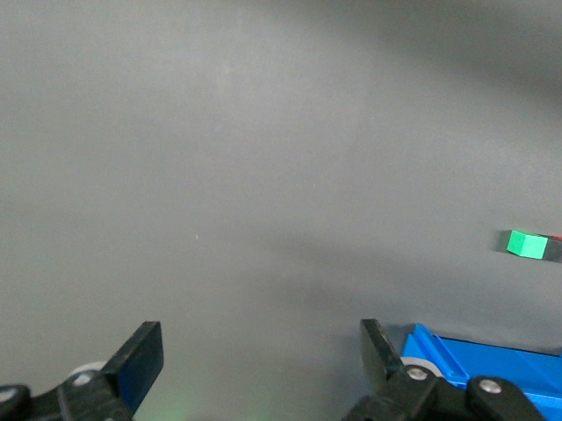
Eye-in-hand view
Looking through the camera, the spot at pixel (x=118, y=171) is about 54.1 centimetres away.
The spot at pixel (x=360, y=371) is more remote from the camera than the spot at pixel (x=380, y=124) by 8.2 centimetres.
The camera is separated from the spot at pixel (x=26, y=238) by 56.2 centimetres.
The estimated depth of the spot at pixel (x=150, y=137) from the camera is 53.0 centimetres.
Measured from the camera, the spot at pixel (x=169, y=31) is 50.0 centimetres away.
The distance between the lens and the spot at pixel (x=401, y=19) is 49.5 centimetres.
